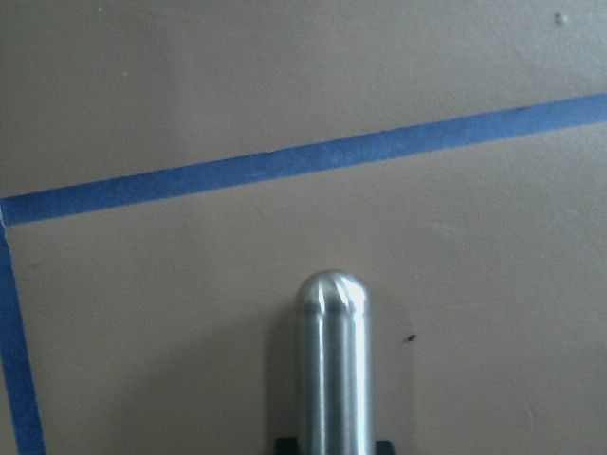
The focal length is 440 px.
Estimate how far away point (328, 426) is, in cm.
14.2
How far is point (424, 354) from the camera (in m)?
0.153
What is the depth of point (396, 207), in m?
0.153
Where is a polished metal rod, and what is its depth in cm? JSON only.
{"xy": [334, 312], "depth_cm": 14.6}
